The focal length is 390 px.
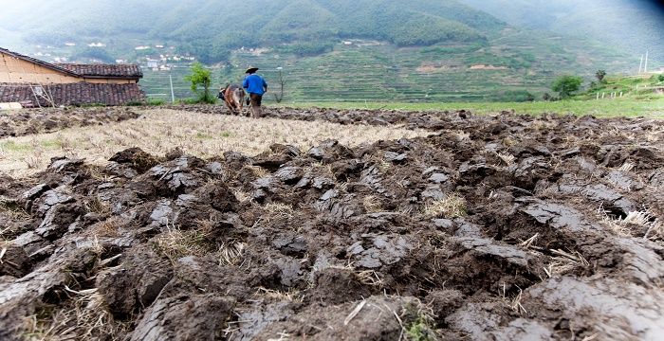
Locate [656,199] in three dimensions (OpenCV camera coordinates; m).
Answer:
(2.42, 0.22, 2.90)

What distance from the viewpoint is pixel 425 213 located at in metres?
3.15

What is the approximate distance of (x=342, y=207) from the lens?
3.20 m

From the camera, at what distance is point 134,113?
1498 cm

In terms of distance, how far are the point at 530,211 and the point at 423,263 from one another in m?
1.00

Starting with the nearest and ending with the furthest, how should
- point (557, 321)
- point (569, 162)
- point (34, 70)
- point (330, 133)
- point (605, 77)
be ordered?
point (557, 321), point (569, 162), point (330, 133), point (34, 70), point (605, 77)

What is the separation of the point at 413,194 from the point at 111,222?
2451 mm

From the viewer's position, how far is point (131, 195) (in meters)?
3.44

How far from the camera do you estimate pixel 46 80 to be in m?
27.9

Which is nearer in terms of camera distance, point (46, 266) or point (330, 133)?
point (46, 266)

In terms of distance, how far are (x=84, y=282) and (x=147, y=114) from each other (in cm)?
1447

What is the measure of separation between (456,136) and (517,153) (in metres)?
1.60

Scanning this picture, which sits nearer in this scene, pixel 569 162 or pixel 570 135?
pixel 569 162

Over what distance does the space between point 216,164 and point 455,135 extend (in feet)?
13.3

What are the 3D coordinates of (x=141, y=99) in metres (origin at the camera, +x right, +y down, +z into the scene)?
(-13.41, -4.98, 27.39)

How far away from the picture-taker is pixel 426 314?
166 centimetres

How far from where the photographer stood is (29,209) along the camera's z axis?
11.0ft

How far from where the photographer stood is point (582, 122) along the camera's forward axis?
28.0 feet

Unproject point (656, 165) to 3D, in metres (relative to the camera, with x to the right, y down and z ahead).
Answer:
(3.48, -0.06, 4.16)

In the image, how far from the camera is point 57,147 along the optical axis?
6.41 m

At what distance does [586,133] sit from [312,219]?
6.33m

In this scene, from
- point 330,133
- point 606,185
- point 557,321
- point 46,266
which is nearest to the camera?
point 557,321

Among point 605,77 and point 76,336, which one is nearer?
point 76,336
